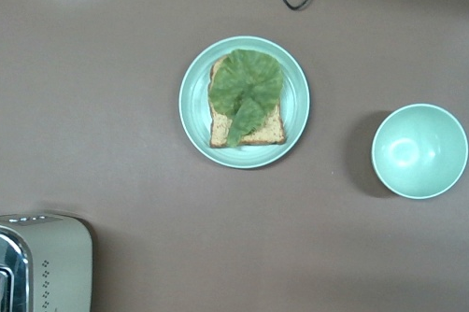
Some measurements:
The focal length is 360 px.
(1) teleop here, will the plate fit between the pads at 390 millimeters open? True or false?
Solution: True.
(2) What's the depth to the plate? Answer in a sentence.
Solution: The distance from the camera to the plate comes out to 568 millimeters.
